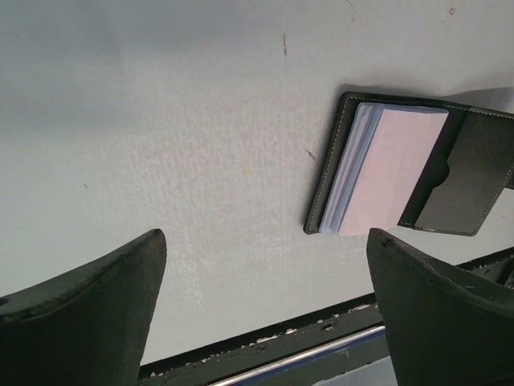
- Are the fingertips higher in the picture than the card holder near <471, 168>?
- No.
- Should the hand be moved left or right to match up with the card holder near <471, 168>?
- The answer is right.
